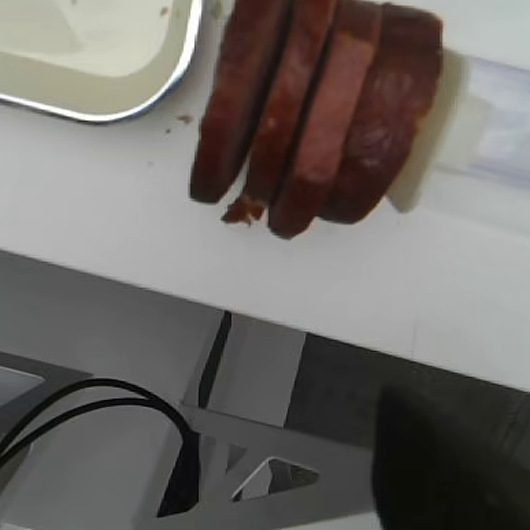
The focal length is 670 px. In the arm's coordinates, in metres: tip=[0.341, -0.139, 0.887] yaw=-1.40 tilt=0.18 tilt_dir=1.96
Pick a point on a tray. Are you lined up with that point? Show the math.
Tray: at (73, 30)
Spot straight below the gripper: (229, 227)
Error right in the image ≈ -0.053 m
Error up in the image ≈ 0.055 m
Image right, in the arm's axes = (cos(yaw), sin(yaw)) = (cos(-1.40), sin(-1.40)) = (0.170, -0.985)
Image up, in the arm's axes = (-sin(yaw), cos(yaw)) = (0.985, 0.170)
Move = error right × image right + error up × image up = -0.053 × (0.170, -0.985) + 0.055 × (0.985, 0.170) = (0.045, 0.062) m
New position = tip + move = (0.341, -0.139) + (0.045, 0.062) = (0.386, -0.077) m
Length of the move = √(0.045² + 0.062²) = 0.077 m
Lined up (within 0.02 m)? 0.077 ≥ 0.02, so no
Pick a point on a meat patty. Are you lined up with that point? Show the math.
Meat patty: at (256, 30)
Spot straight below the gripper: (229, 227)
Error right in the image ≈ 0.007 m
Error up in the image ≈ 0.063 m
Image right, in the arm's axes = (cos(yaw), sin(yaw)) = (cos(-1.40), sin(-1.40)) = (0.170, -0.985)
Image up, in the arm's axes = (-sin(yaw), cos(yaw)) = (0.985, 0.170)
Move = error right × image right + error up × image up = 0.007 × (0.170, -0.985) + 0.063 × (0.985, 0.170) = (0.063, 0.004) m
New position = tip + move = (0.341, -0.139) + (0.063, 0.004) = (0.404, -0.135) m
Length of the move = √(0.063² + 0.004²) = 0.063 m
Lined up (within 0.02 m)? 0.063 ≥ 0.02, so no
